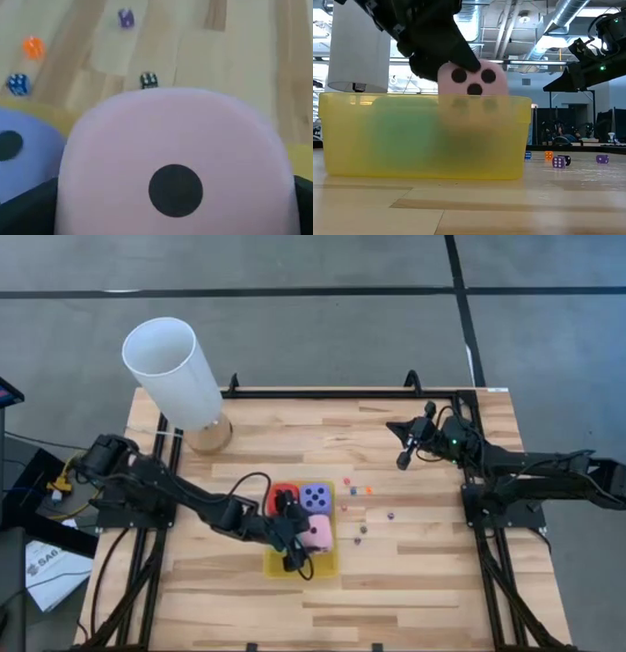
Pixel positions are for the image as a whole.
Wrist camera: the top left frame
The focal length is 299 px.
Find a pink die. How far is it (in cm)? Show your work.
Position in the image: (175, 189)
Endpoints: (58, 194), (295, 194)
Apparent span = 295 − 58 = 237 px
True span ≈ 7.4 cm
Depth = focal length × true span ÷ apparent span = 299 × 7.4 ÷ 237 = 9.3 cm
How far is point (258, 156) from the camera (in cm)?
9.4
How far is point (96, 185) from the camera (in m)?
0.090
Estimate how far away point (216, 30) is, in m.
0.310
